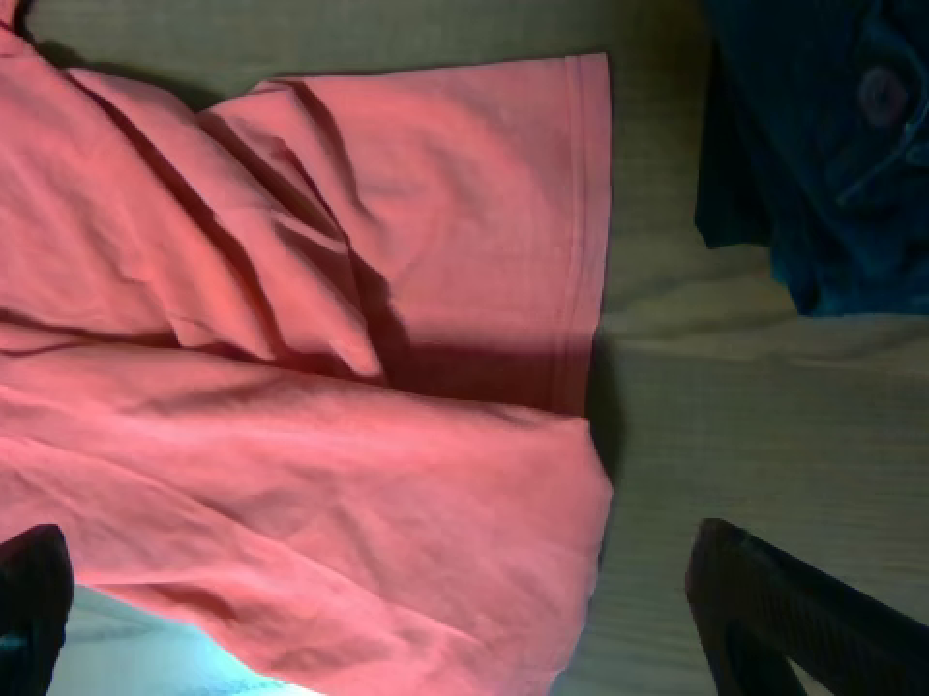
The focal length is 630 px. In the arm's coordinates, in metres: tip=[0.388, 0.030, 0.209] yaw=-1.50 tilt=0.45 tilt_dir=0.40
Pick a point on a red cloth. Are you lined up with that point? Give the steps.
Red cloth: at (171, 329)
Spot straight below the gripper: (441, 424)
Error right in the image ~ -0.145 m
Error up in the image ~ 0.041 m
Image right, in the arm's axes = (cos(yaw), sin(yaw)) = (cos(-1.50), sin(-1.50)) = (0.071, -0.997)
Image up, in the arm's axes = (-sin(yaw), cos(yaw)) = (0.997, 0.071)
Move = error right * image right + error up * image up = -0.145 * (0.071, -0.997) + 0.041 * (0.997, 0.071) = (0.031, 0.147) m
Goal = tip + move = (0.388, 0.030) + (0.031, 0.147) = (0.419, 0.177) m
Distance to move = sqrt(0.031**2 + 0.147**2) = 0.150 m
Lined up (within 0.02 m)? 0.150 >= 0.02, so no
